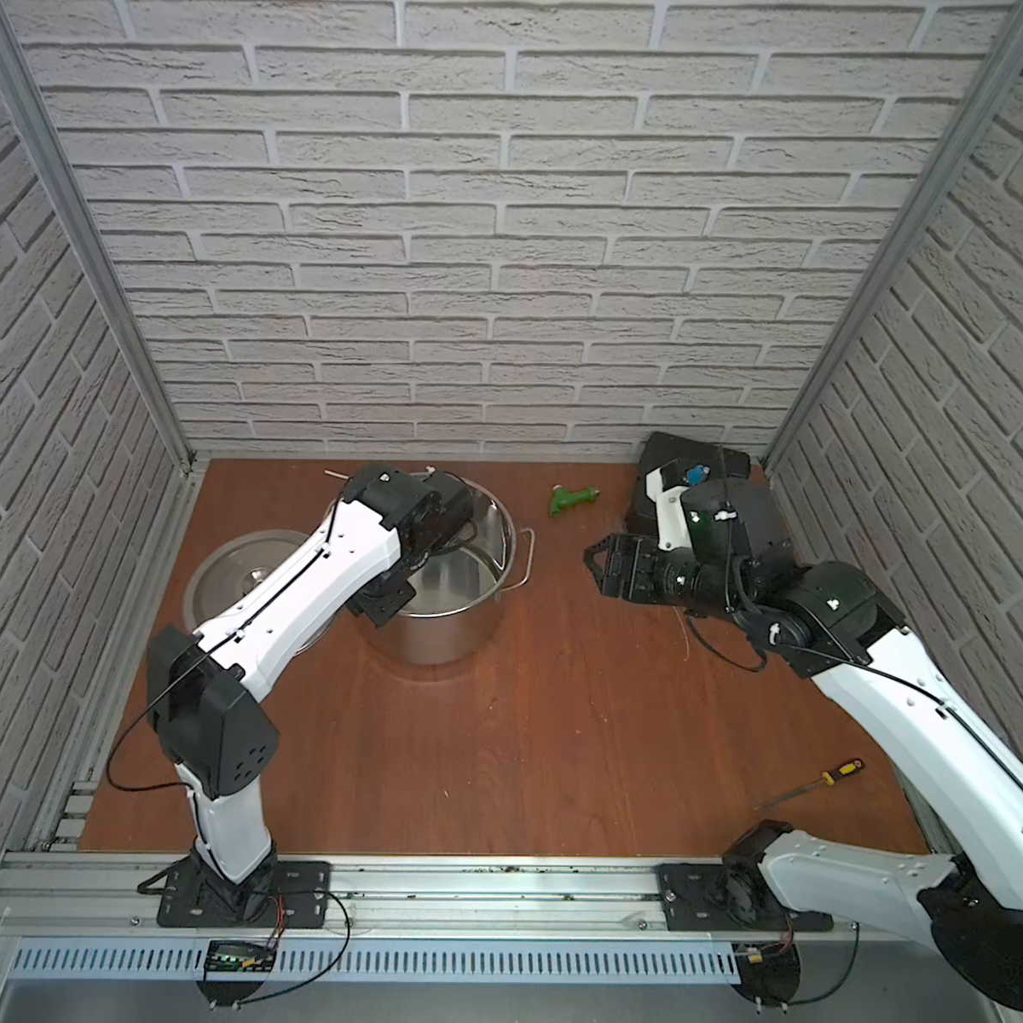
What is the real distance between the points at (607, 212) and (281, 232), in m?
0.48
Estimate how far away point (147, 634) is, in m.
0.99
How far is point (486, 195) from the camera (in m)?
0.87
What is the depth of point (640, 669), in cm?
95.7
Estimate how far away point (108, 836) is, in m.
0.81
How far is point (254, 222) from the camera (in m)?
0.91
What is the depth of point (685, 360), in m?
1.10
